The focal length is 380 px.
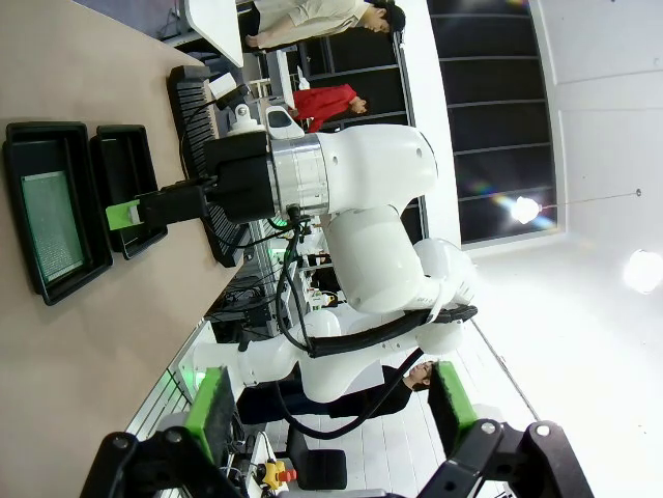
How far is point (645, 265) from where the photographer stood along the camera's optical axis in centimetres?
243.5

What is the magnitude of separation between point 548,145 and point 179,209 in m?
6.550

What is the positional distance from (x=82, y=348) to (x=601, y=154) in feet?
19.357

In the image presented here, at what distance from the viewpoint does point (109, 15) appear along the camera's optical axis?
5.274 ft

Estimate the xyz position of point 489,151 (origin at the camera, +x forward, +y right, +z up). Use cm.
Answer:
(546.4, 250.6, 162.7)

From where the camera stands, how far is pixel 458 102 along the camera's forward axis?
524.0cm

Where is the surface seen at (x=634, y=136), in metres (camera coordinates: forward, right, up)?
(3.506, 3.894, 1.515)

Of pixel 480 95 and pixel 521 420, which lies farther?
pixel 480 95

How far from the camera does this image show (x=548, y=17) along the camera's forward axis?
14.458ft

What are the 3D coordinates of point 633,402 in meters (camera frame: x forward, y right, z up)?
(2.361, 2.693, -1.321)

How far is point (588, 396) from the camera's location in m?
2.656

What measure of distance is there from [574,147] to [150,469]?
20.829 ft

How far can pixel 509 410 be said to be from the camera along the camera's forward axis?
288.4 centimetres

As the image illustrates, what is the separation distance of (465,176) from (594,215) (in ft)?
7.105

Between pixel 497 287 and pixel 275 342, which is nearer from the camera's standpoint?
pixel 275 342

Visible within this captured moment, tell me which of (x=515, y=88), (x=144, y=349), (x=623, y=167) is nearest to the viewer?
(x=144, y=349)

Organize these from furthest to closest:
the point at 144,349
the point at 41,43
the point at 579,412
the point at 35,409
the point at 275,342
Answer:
the point at 579,412 > the point at 275,342 > the point at 144,349 > the point at 41,43 > the point at 35,409

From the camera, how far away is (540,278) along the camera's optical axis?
460.0 cm

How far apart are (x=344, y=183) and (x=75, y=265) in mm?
336

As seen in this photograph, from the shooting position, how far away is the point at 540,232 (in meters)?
5.842

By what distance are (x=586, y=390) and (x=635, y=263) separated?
4.095 feet

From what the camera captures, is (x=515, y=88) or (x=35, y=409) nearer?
(x=35, y=409)

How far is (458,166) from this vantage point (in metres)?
5.546
